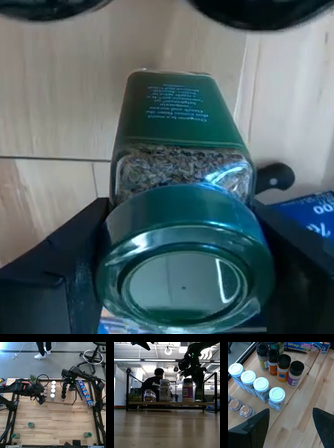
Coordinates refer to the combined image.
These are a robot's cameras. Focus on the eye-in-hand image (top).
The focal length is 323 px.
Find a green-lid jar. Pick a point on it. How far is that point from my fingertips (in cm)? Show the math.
Where the fingertips would meet: at (176, 211), depth ≈ 10.9 cm
Green-lid jar: at (183, 200), depth ≈ 7.2 cm
Forward = object depth - fingertip depth = 7.2 - 10.9 = -3.7 cm
Right of the fingertips ≈ -0.2 cm
Down from the fingertips ≈ -0.9 cm
Total distance = √(forward² + right² + down²) = √((-3.7)² + (-0.2)² + (-0.9)²) = 3.8 cm
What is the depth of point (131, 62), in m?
0.22
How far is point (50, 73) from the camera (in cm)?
22.0
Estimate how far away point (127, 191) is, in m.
0.09
